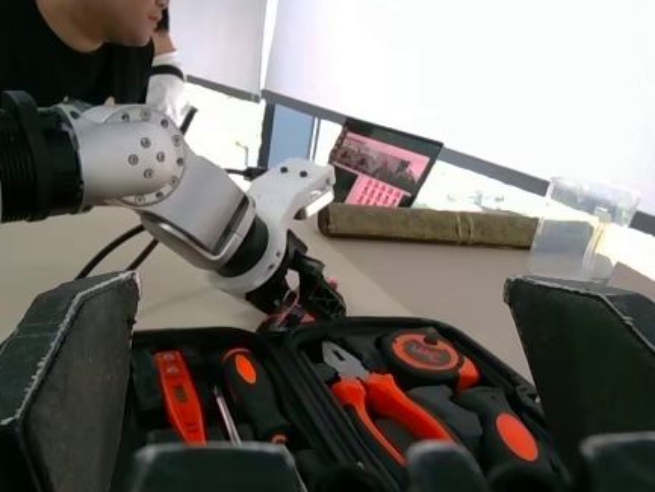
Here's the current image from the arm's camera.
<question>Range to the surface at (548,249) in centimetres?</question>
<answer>66.4 cm.</answer>
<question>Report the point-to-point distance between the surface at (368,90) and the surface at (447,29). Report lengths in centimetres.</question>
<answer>22.2 cm.</answer>
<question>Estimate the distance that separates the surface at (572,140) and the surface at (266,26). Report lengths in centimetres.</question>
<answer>89.0 cm.</answer>
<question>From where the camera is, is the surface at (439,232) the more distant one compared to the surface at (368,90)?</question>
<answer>Nope.</answer>
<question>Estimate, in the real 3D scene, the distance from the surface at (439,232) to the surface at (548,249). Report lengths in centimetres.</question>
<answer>12.4 cm.</answer>
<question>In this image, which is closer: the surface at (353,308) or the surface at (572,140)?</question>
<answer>The surface at (353,308).</answer>
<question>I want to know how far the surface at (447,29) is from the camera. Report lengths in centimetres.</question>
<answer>111.8 cm.</answer>
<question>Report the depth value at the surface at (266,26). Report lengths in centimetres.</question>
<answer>154.3 cm.</answer>
